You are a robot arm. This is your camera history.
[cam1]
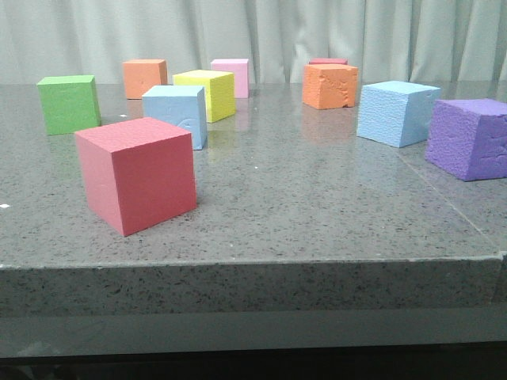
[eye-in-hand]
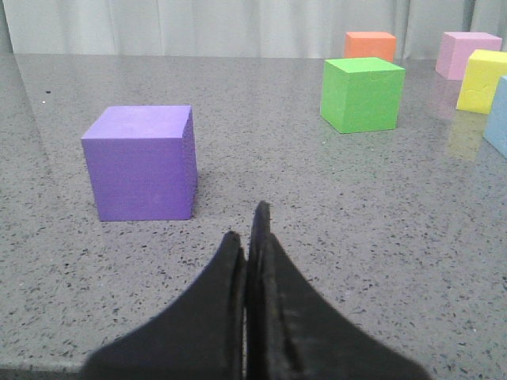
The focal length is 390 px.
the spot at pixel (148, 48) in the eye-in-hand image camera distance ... 73.4 centimeters.
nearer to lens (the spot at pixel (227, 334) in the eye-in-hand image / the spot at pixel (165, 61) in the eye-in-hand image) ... The spot at pixel (227, 334) in the eye-in-hand image.
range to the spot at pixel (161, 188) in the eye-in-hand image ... 24.7 centimeters.
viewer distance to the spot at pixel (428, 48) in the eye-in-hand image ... 70.4 centimeters.
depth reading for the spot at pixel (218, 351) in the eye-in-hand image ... 6.0 centimeters.
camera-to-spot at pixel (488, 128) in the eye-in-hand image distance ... 37.7 centimeters.
